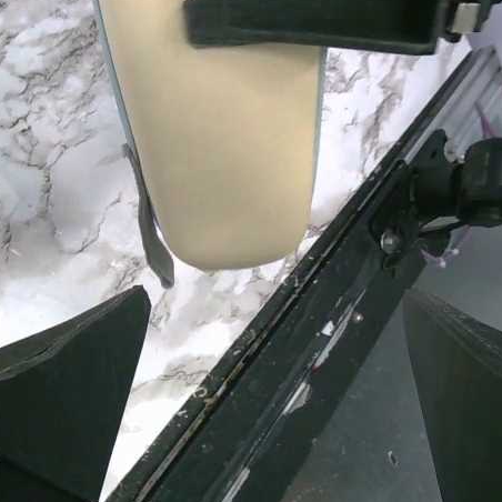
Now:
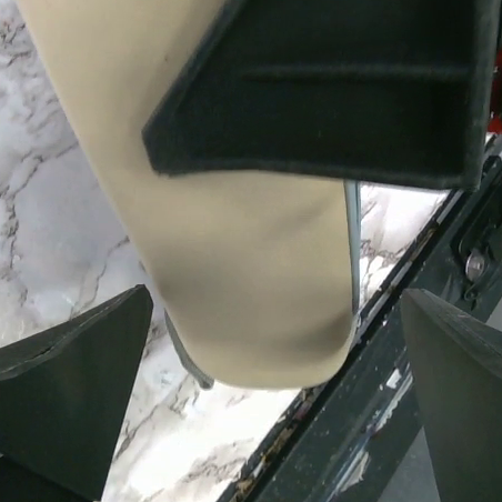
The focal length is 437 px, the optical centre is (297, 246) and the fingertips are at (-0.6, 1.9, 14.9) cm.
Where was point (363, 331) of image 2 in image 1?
[300, 288]
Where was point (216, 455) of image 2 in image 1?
[184, 364]
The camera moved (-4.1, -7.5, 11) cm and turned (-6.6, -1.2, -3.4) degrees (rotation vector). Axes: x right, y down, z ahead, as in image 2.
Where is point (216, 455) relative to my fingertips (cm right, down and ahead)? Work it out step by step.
Match in image 1: (184, 364)
Lens distortion: small
With the camera's turn undone = (184, 364) rotated by (6.6, 1.2, 3.4) degrees = (191, 305)
Shift in y = 305 − 455 = -150 px
Pixels from centre = 305 − 246 = 59 px
Depth = (focal length × move down − pixels from centre × move ahead) ÷ shift = (437 × (-7.5) − 59 × 11) ÷ (-150) = (-3277.5 − 649) ÷ (-150) = -3926.5 ÷ (-150) = 26.2 cm
Right of the camera ≈ -4.9 cm
Down from the camera ≈ 12.7 cm
From the fingertips = (right, down, depth) − fingertips = (-4.9, 12.7, 26.2) − (-0.6, 1.9, 14.9) = (-4.3, 10.8, 11.3) cm
Between the fingers? no
